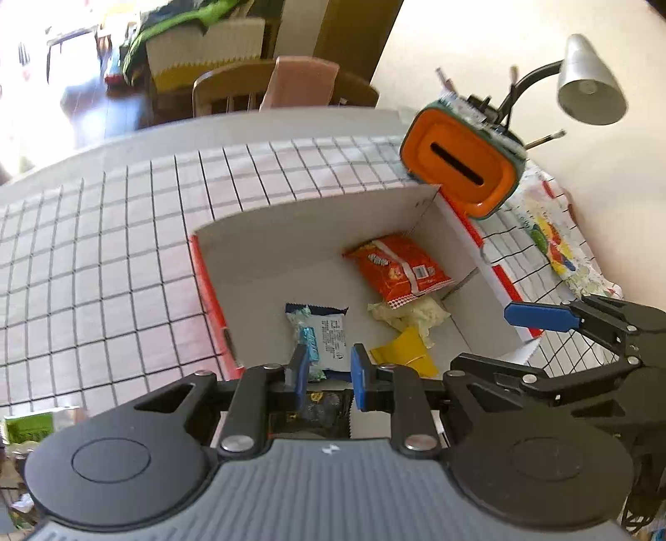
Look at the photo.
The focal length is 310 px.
depth from camera for the orange-red snack bag at <398, 266>
Give it in centimetres. Leave out the unit.

33.0

The pale crumpled wrapper at <409, 313> or the spot at pixel <230, 429>: which one is farther away from the camera?

pale crumpled wrapper at <409, 313>

If you stretched a string from the black packet at <322, 408> straight to the white-and-blue packet at <326, 332>, how long would it be in centimetres? Leave out the unit.

8.0

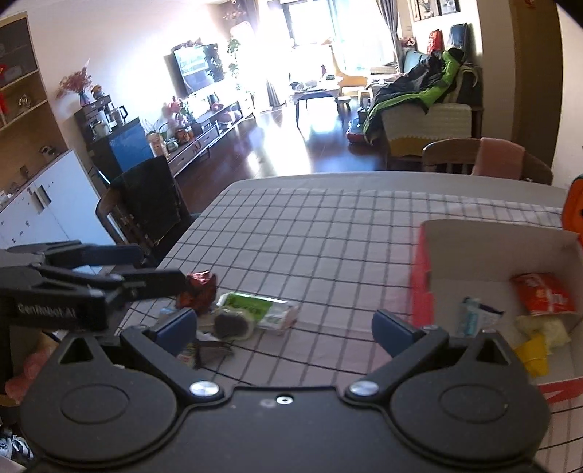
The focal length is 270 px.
depth from camera for the dark round snack at <230, 326>
Give it in centimetres. Leave out the unit.

36.0

The green-white packet at <259, 313> or the dark cloth at <146, 207>: which one is farther away from the camera?

dark cloth

If you stretched a string from the red cardboard box at <422, 280> straight to the dark cloth at <146, 207>, how long would it be in centimetres? Leave out the unit.

115.4

